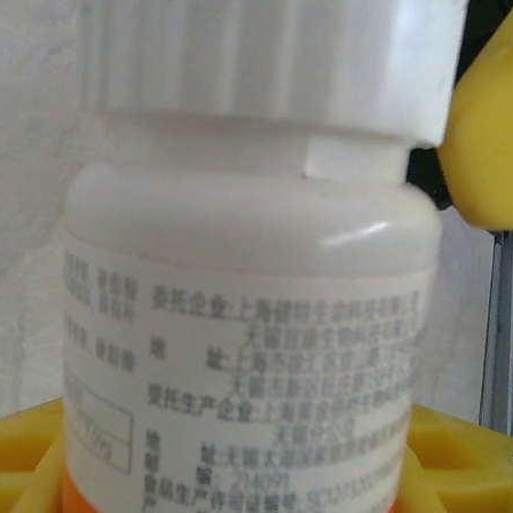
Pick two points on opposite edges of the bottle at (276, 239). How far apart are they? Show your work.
True span: about 4.5 cm
Endpoints: (66, 223), (437, 252)
Span in pixels = sqrt((437 - 66)^2 + (252 - 223)^2) = 372 px
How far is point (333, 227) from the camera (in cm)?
4.5
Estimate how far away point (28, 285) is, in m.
0.295
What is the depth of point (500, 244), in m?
0.577
